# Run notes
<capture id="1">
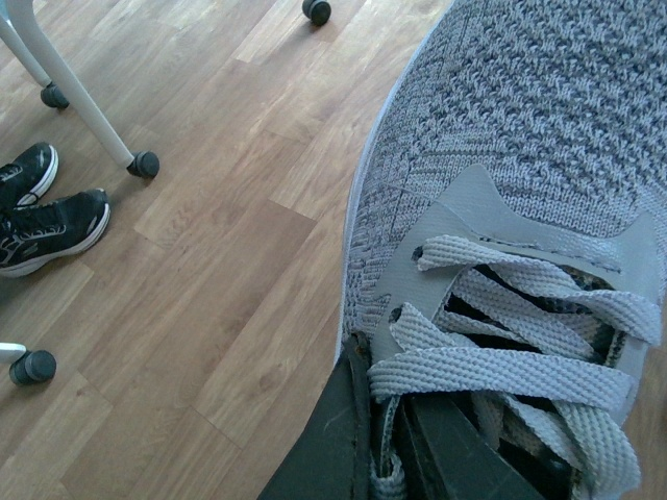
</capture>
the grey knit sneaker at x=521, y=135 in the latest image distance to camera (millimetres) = 98
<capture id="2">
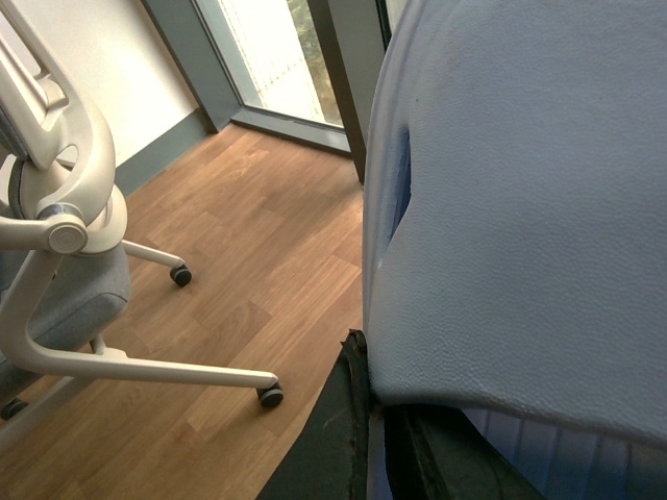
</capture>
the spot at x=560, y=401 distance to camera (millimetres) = 60
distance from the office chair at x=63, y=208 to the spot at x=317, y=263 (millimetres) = 667
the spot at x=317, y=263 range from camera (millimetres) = 1060
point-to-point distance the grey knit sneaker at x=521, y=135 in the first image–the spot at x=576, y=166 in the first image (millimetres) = 14
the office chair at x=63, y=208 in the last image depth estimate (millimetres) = 448
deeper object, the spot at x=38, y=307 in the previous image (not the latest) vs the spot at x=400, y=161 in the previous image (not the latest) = spot at x=38, y=307 in the previous image (not the latest)
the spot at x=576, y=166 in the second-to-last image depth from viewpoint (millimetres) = 92
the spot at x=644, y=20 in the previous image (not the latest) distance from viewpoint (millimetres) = 101
